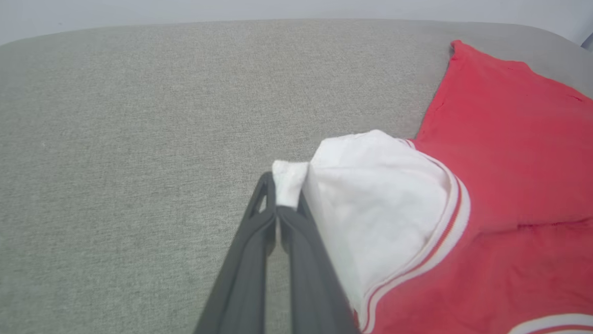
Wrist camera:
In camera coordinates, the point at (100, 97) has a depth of 23.3 cm.
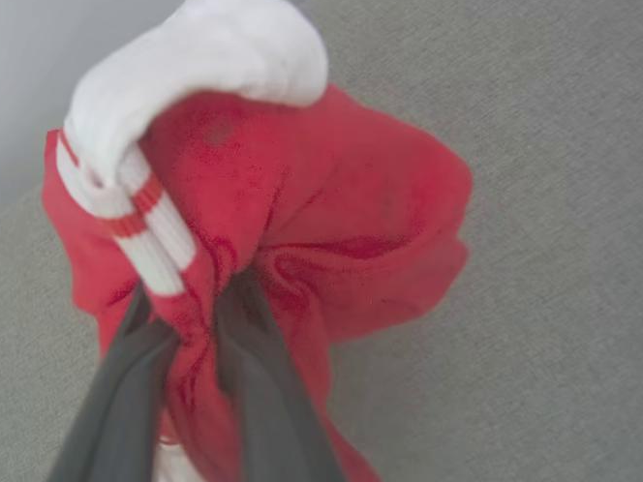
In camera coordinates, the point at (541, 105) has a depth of 29.1 cm.
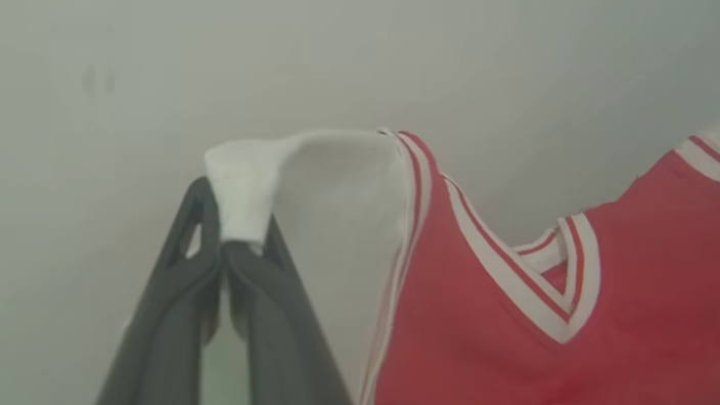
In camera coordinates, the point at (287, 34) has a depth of 28.1 cm.
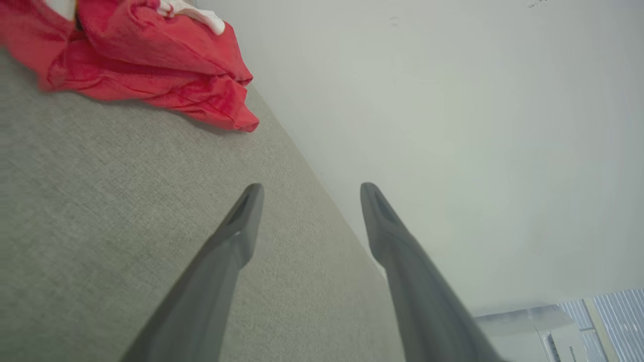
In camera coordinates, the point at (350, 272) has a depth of 42.9 cm.
